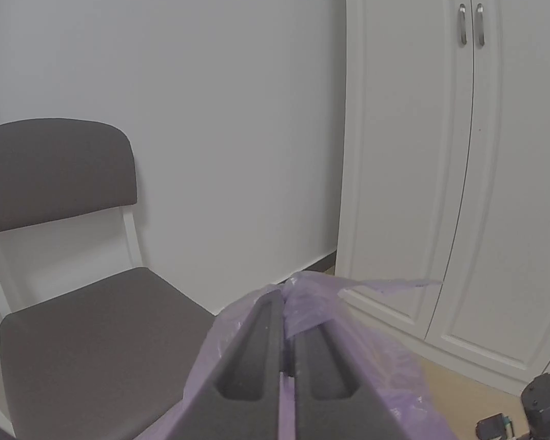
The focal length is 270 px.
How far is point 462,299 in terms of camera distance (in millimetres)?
686

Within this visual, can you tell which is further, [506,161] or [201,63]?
[201,63]

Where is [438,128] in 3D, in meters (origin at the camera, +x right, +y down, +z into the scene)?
(0.438, -0.225, 0.604)

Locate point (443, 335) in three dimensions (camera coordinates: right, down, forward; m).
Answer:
(0.531, 0.398, 0.761)

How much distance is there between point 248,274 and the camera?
1030 mm

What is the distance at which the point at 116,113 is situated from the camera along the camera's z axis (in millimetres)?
551

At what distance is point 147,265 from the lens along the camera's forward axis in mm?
746

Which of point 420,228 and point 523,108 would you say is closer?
point 523,108

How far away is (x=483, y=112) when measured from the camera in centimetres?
50.1

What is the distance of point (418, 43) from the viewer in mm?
553

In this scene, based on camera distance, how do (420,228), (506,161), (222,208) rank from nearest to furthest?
1. (506,161)
2. (420,228)
3. (222,208)

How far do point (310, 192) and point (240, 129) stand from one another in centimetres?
44.9

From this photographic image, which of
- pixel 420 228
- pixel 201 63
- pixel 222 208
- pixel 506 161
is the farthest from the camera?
pixel 222 208

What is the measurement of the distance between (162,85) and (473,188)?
858 millimetres

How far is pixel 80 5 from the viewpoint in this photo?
1.276 ft

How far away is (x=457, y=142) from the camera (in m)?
0.58

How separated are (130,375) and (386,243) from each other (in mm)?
766

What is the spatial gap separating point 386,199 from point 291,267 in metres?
0.55

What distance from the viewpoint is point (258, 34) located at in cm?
71.7

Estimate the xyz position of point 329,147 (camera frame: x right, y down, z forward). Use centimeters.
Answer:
(24.1, -31.4, 112.8)

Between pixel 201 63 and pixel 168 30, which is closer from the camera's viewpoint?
pixel 168 30

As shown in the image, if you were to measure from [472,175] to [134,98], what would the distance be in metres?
0.88

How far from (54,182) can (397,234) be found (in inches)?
35.75
